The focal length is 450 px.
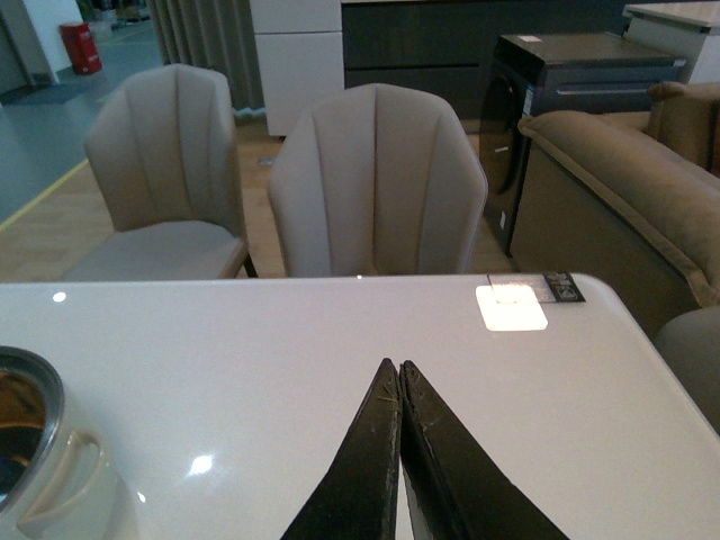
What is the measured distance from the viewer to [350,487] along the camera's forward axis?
6.4 centimetres

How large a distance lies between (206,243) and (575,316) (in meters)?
1.130

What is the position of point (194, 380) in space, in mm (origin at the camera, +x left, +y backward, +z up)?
(213, -573, -136)

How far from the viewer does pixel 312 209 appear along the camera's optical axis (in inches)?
41.88

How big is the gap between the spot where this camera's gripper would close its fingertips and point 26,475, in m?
0.341

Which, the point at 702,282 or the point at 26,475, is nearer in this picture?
the point at 26,475

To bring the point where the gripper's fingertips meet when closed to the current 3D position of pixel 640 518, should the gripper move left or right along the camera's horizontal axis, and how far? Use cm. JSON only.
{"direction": "right", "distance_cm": 26.2}

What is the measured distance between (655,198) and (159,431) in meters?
1.132

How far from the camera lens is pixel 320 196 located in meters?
1.054

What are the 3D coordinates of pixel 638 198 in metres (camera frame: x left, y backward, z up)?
(-0.682, -1.090, 0.188)

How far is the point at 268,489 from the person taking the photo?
17.62 inches

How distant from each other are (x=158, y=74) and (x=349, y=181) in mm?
706

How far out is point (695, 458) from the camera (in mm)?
477

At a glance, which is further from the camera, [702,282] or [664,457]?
[702,282]

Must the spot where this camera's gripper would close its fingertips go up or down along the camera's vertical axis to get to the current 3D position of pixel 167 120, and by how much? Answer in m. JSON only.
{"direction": "up", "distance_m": 0.483}

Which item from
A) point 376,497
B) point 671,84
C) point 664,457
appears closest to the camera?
point 376,497

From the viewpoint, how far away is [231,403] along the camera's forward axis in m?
0.541

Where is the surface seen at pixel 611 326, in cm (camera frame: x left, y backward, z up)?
(-36.5, -64.7, -7.5)

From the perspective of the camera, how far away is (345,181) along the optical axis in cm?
104.5

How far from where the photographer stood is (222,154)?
1310 millimetres

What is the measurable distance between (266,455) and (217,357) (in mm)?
177

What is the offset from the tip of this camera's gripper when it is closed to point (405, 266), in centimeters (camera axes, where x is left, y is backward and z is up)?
(-10.7, -103.9, 4.6)

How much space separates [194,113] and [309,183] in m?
0.517

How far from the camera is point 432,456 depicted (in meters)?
0.072

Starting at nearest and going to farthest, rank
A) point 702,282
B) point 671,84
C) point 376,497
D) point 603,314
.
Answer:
point 376,497, point 603,314, point 702,282, point 671,84

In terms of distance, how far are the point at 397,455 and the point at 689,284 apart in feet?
3.557

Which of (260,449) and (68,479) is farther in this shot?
(260,449)
